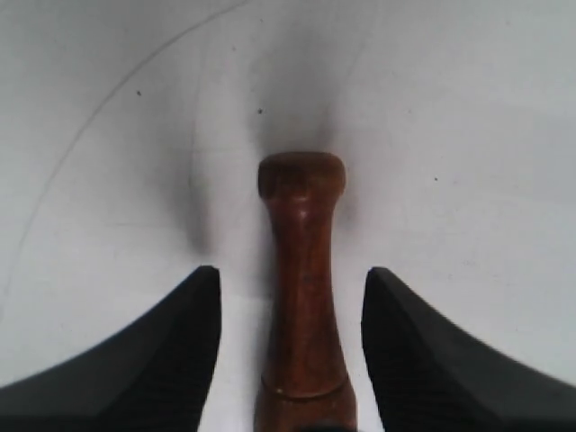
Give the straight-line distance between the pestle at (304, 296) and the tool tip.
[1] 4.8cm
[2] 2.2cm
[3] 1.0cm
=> 3
